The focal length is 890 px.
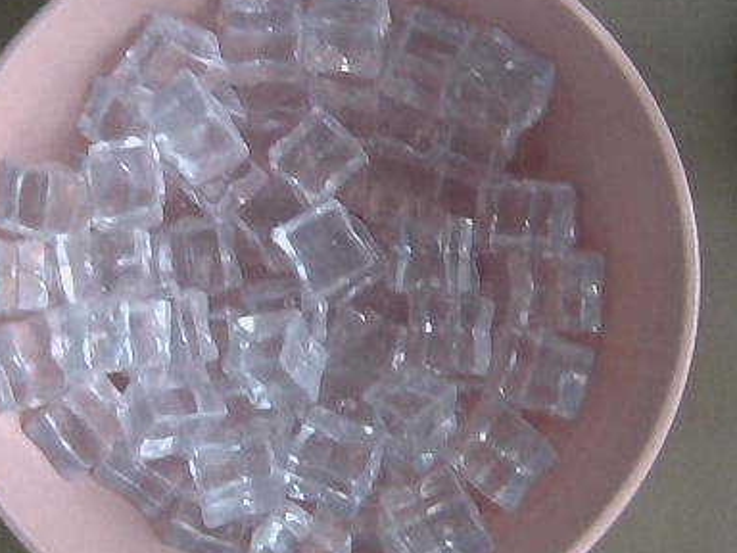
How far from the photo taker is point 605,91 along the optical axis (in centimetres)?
24.3

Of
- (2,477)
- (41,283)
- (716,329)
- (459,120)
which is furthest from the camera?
(716,329)

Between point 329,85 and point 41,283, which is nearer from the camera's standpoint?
point 41,283

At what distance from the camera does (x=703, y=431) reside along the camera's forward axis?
0.311 meters

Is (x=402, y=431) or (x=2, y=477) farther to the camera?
(x=402, y=431)

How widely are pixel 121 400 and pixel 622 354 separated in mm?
146

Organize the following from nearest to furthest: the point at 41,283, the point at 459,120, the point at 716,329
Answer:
the point at 41,283
the point at 459,120
the point at 716,329

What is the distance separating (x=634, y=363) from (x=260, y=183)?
12.5 centimetres

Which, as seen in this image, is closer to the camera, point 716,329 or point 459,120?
point 459,120

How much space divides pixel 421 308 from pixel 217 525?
9.0cm

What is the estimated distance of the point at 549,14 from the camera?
240mm

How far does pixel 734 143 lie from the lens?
31.4 centimetres

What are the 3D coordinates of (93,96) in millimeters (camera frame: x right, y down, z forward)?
(-79, -52, 251)

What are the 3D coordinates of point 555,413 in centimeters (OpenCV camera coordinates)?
(5.1, 3.8, 24.8)

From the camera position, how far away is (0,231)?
244 mm

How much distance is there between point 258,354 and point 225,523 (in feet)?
0.174

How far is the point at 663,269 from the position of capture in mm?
237

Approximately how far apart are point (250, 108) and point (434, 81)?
0.188ft

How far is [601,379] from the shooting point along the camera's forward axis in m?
0.247

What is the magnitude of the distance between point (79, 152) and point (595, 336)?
15.8 cm

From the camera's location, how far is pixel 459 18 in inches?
10.10

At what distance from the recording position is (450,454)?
0.266 meters

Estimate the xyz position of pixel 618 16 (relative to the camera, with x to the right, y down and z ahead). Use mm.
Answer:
(87, -91, 316)
